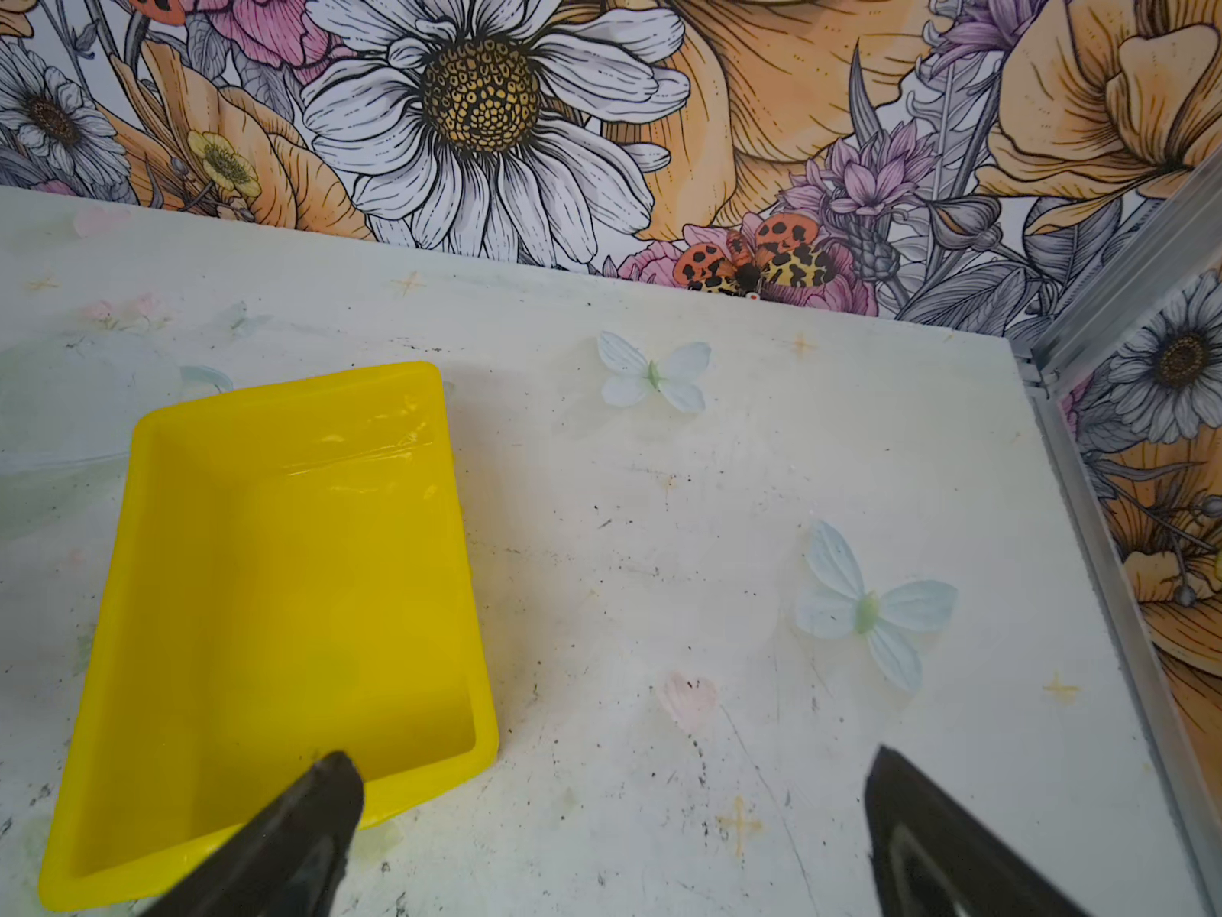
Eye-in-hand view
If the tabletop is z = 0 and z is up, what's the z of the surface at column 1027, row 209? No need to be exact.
10 centimetres
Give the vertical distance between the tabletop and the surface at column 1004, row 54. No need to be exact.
19 centimetres
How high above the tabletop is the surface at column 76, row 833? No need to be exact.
8 centimetres
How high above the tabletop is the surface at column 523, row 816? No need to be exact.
0 centimetres
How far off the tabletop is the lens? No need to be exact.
33 centimetres
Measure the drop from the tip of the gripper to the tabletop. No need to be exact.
23 centimetres
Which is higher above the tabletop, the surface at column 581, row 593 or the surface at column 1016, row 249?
The surface at column 1016, row 249
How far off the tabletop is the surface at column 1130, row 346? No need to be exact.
3 centimetres
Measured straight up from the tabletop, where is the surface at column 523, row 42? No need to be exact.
17 centimetres
